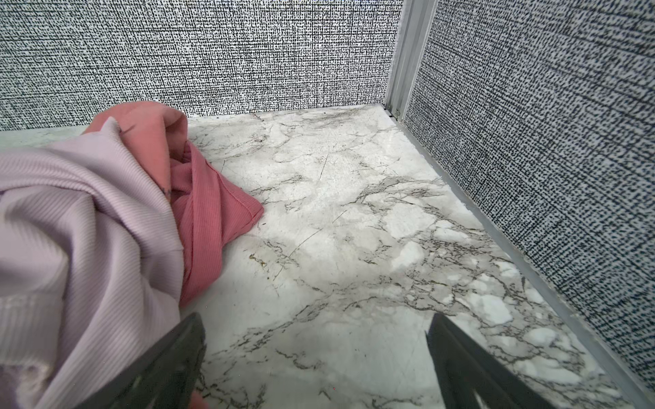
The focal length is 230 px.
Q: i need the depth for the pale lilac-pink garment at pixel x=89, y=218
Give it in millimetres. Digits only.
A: 127
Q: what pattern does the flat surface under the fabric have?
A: It has a marble-like pattern with grey veins on a whitish base.
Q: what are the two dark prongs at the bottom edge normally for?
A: Gripping and picking up objects
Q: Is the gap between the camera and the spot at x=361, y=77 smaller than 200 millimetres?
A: no
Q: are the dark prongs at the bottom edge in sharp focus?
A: No, they look soft and blurry.
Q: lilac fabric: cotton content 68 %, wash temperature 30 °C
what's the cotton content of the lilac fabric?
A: The lilac fabric's cotton content is 68 %.
